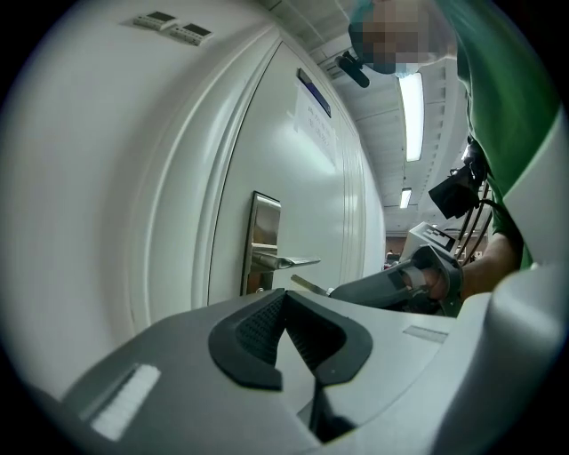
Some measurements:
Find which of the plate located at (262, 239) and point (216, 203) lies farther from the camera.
The plate located at (262, 239)

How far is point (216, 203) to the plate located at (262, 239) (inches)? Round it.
Approximately 4 inches

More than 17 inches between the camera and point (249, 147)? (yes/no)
No

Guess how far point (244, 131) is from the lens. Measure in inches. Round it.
Approximately 9 inches

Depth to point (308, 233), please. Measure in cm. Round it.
Approximately 37 centimetres

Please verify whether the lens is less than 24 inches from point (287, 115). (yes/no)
Yes

